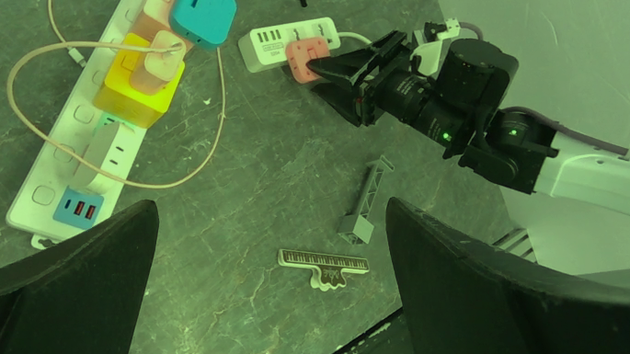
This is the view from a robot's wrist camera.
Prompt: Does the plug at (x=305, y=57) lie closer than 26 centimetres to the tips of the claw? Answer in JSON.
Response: {"value": false}

